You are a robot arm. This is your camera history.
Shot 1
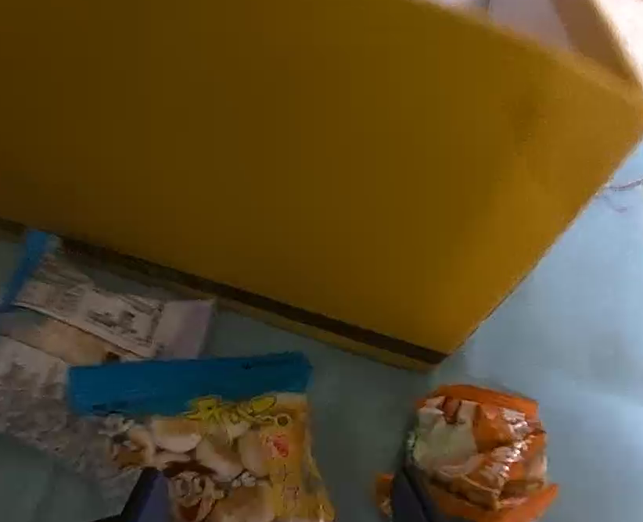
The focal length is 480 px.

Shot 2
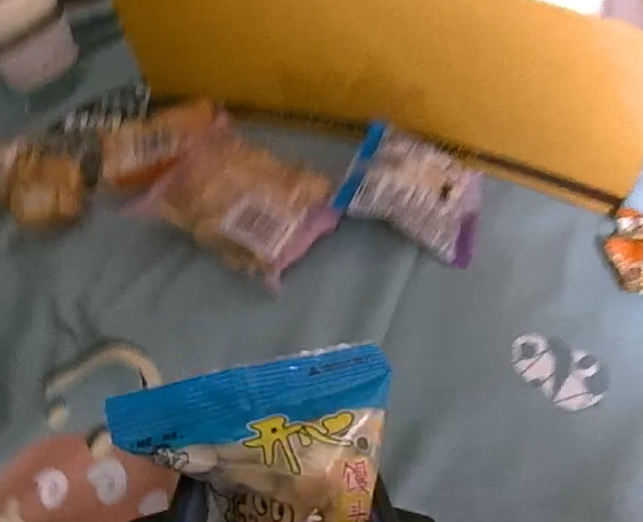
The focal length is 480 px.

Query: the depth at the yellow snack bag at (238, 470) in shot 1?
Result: Approx. 11.4 centimeters
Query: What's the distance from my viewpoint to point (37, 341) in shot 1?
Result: Approx. 12.2 centimeters
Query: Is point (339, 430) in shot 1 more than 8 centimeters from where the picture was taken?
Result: Yes
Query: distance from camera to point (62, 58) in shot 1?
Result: Approx. 8.7 centimeters
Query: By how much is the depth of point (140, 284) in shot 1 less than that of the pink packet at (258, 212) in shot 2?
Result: 11.6 centimeters
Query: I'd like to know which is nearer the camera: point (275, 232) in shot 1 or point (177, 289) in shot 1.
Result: Point (275, 232) in shot 1
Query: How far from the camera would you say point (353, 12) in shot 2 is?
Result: Approx. 24.4 centimeters
